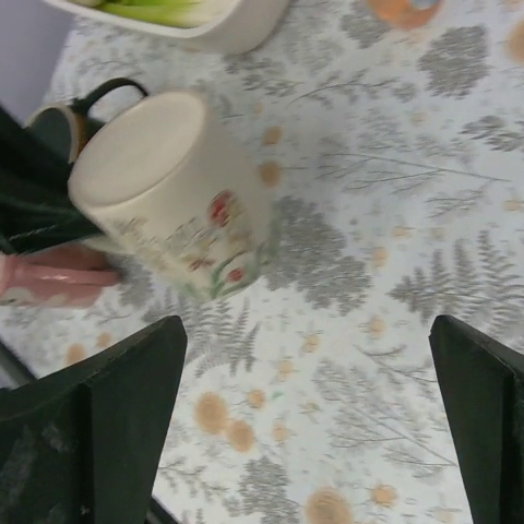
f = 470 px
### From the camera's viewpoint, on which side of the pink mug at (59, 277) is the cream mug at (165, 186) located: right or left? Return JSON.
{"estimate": "right"}

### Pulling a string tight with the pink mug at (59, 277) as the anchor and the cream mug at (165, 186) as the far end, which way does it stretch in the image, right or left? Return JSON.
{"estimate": "right"}

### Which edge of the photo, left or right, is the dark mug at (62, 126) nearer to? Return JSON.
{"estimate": "left"}

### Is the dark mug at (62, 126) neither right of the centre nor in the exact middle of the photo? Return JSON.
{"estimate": "yes"}

